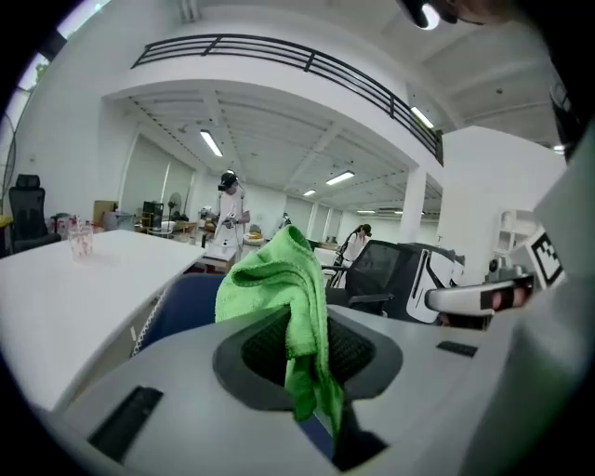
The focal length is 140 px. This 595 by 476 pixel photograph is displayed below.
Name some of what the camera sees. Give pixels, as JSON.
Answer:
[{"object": "green cloth", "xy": [274, 279]}]

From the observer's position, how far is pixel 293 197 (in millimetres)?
5051

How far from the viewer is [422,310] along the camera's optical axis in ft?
3.813

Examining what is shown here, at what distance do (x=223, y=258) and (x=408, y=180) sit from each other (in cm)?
299.8

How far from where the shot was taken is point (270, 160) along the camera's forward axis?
3717 mm

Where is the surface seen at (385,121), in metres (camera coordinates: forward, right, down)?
(1.458, 1.212, -1.659)

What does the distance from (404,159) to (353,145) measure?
0.953 meters

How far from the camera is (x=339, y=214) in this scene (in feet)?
17.025

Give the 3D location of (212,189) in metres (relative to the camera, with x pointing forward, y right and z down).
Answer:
(4.555, -3.231, -1.817)

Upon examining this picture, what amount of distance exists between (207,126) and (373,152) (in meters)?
3.456

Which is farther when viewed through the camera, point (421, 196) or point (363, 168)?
point (363, 168)

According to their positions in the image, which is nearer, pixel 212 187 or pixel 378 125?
pixel 378 125

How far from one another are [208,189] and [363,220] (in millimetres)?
6005

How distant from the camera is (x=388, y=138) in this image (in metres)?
1.511

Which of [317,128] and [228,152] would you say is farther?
[228,152]

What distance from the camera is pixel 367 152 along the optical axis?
2.316m

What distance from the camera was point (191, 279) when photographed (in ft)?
0.738

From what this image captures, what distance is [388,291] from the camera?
0.843 metres
